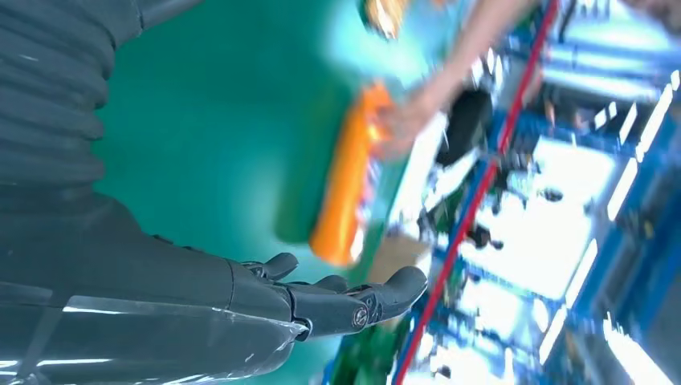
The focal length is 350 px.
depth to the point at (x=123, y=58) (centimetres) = 22.3
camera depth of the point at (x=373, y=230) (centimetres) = 84.0
